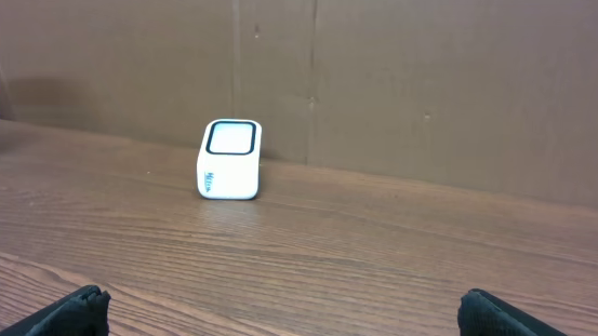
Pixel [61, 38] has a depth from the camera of 730 mm.
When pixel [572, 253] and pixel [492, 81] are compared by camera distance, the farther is pixel [492, 81].
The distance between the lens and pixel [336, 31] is 563 mm.
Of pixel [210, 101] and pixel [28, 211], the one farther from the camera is pixel [210, 101].
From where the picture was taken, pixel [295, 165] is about 652 mm away.
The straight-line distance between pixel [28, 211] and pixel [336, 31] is 520 mm.
